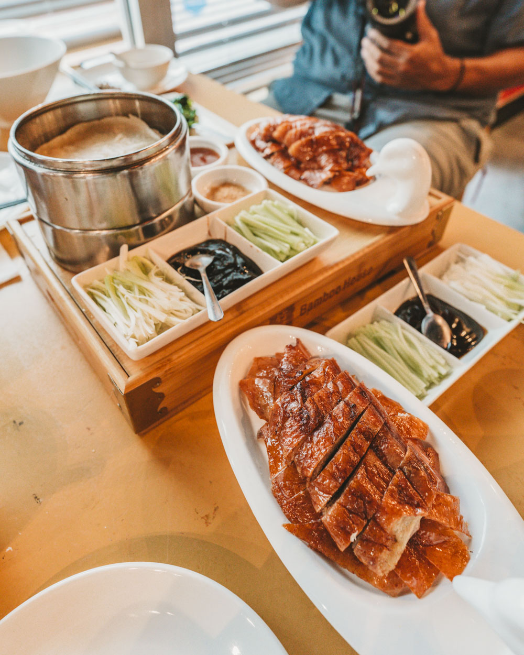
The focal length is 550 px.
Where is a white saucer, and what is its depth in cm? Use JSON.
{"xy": [122, 84], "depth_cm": 94.7}
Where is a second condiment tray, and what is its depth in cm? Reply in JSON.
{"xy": [195, 238], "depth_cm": 61.1}
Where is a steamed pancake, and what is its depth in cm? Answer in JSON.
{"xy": [101, 139], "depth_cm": 60.3}
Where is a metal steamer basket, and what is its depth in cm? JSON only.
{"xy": [104, 184], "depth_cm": 50.8}
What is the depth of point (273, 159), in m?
0.740
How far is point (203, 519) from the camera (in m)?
0.486
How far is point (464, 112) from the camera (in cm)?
98.8
